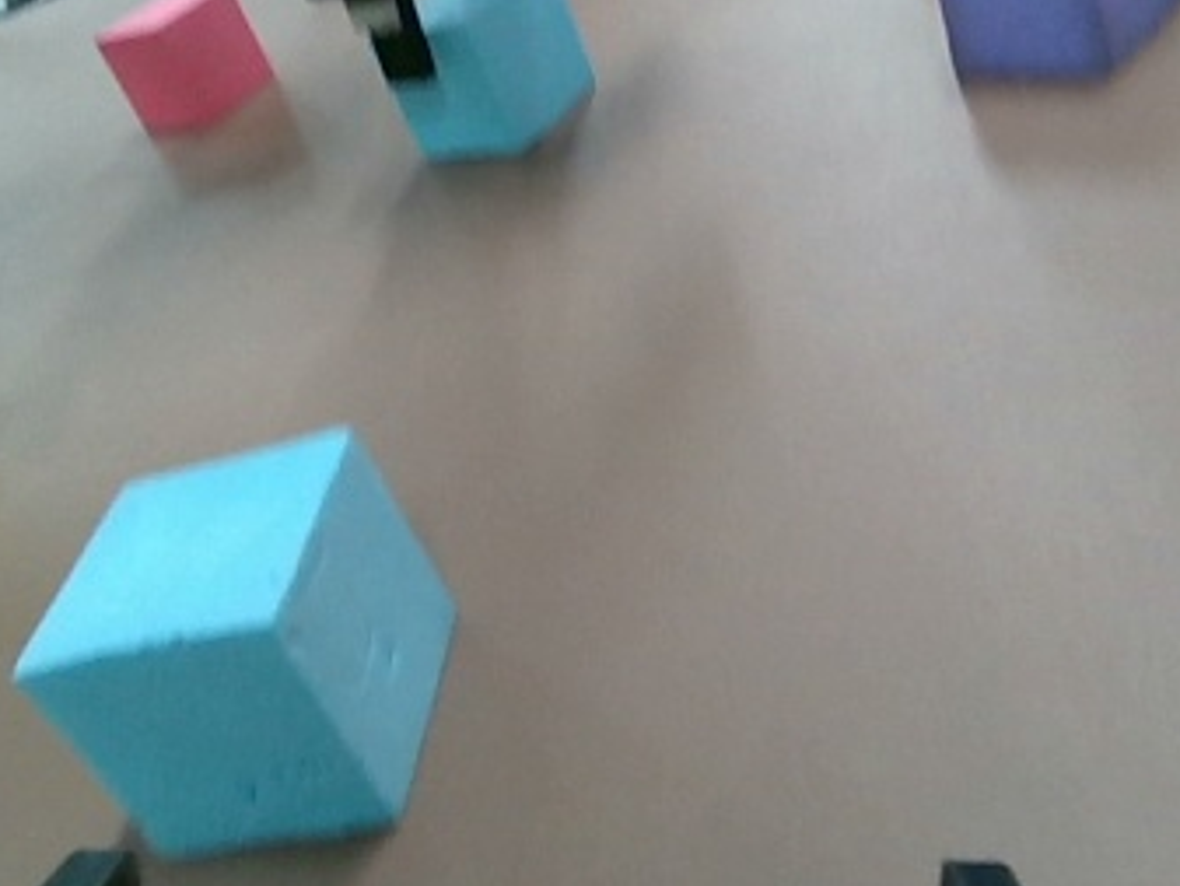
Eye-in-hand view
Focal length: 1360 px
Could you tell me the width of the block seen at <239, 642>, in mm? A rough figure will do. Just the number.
90
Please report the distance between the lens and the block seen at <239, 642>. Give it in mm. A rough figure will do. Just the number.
252
